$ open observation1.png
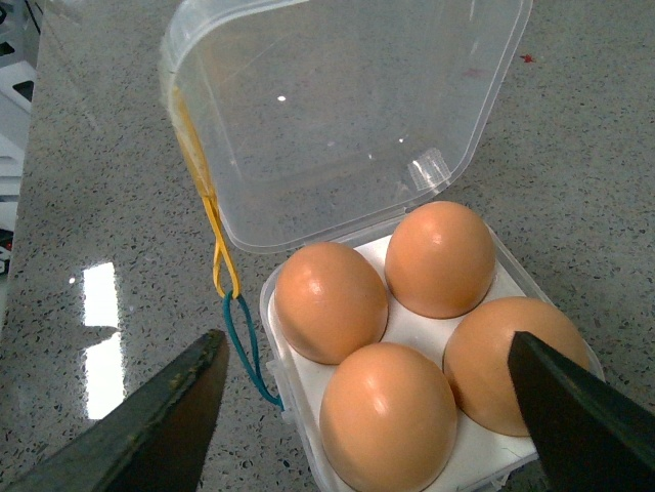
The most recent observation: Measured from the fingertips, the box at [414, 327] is 2.3 inches away.
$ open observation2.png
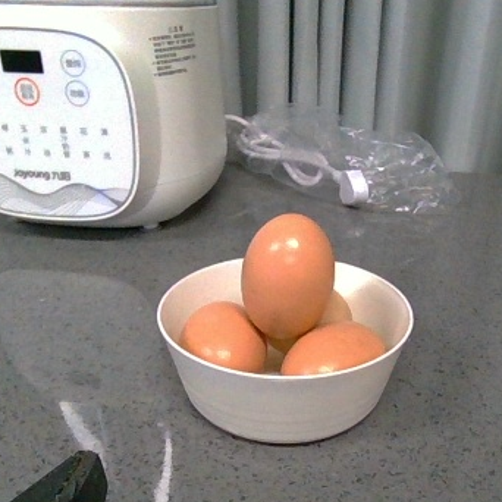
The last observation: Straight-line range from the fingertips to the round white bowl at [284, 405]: 5.4 inches.
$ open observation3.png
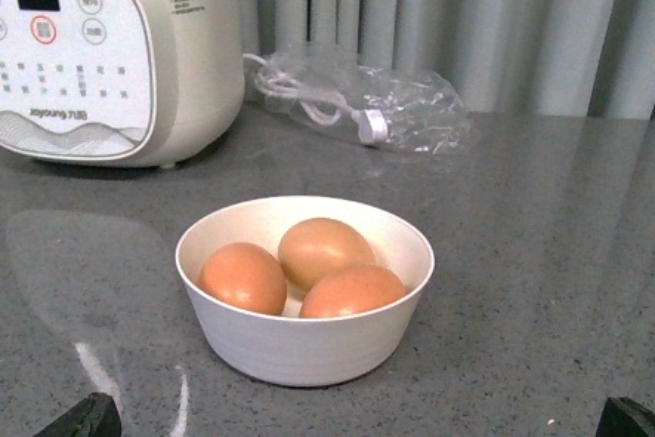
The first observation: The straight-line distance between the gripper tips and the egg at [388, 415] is 1.0 inches.
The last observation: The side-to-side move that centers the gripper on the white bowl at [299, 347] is 0.3 inches left.
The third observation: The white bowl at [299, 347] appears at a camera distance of 9.3 inches.
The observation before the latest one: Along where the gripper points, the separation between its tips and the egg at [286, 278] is 6.2 inches.
